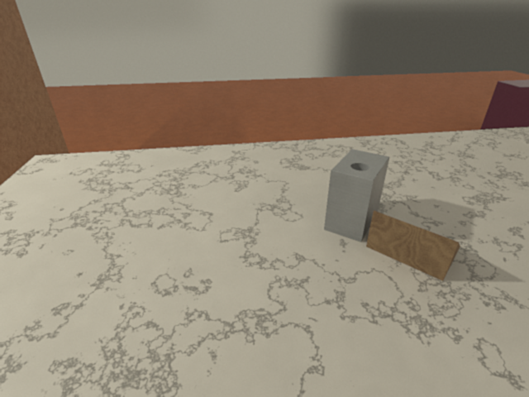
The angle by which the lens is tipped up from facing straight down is 58°.
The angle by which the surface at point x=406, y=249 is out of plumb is 0°.
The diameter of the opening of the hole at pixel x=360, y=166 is 20 mm.
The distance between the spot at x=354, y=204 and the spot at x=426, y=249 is 82 mm.
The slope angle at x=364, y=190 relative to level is 90°.
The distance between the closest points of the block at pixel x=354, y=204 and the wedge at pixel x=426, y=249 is 8 mm.
